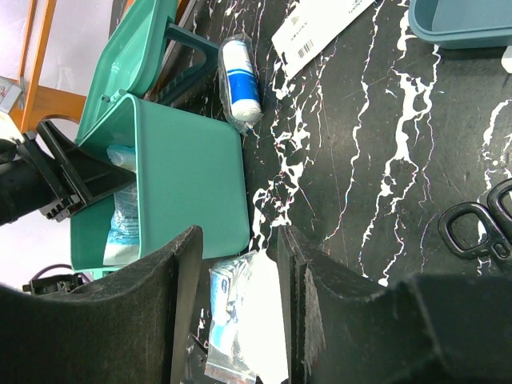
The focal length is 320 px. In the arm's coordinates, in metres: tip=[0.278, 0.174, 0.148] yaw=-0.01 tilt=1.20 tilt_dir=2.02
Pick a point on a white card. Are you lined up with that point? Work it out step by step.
White card: pixel (312, 26)
Spot straight below the gripper: (373, 229)
Error right in the image ≈ -0.045 m
Error up in the image ≈ 0.184 m
Image right, in the arm's axes = (cos(yaw), sin(yaw)) = (cos(-0.01), sin(-0.01)) = (1.000, -0.010)
Image up, in the arm's axes = (-sin(yaw), cos(yaw)) = (0.010, 1.000)
Move = error right × image right + error up × image up = -0.045 × (1.000, -0.010) + 0.184 × (0.010, 1.000) = (-0.043, 0.184) m
New position = tip + move = (0.278, 0.174) + (-0.043, 0.184) = (0.235, 0.358) m
Distance to move = √((-0.043)² + 0.184²) = 0.189 m
Lined up (within 0.02 m)? 0.189 ≥ 0.02, so no
